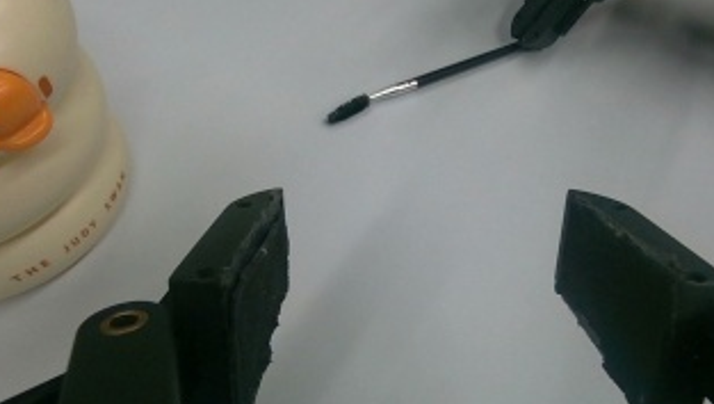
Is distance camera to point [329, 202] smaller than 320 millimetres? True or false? True.
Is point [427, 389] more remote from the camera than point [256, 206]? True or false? True.
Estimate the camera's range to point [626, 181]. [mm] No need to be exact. Roughly 264 millimetres.
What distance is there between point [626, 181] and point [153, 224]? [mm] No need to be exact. Roughly 240 millimetres.
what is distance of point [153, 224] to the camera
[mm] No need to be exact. Roughly 213 millimetres.
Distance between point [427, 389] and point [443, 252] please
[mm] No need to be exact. Roughly 61 millimetres.
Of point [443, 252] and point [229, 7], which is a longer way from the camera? Point [229, 7].
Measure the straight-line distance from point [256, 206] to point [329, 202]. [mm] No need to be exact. Roughly 138 millimetres.
